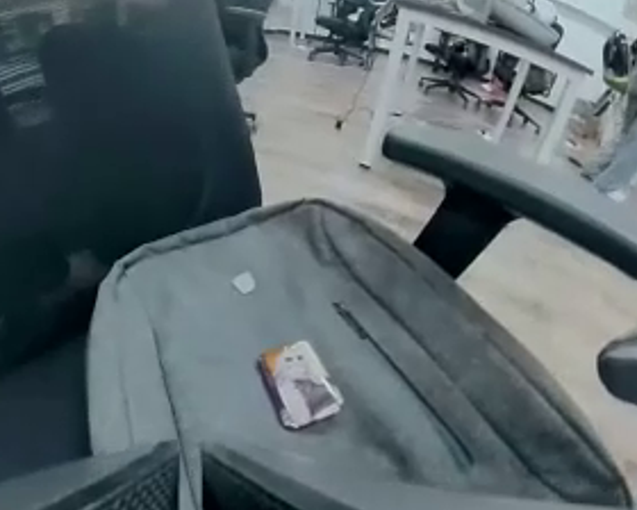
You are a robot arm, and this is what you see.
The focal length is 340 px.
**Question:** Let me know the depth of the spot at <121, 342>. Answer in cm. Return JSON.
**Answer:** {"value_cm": 22.0}

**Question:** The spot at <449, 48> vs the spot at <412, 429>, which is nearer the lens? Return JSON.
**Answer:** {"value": "spot at <412, 429>"}

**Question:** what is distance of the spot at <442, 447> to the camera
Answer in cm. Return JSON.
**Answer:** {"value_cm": 22.9}

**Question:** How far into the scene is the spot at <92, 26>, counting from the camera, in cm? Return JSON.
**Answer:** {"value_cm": 23.3}

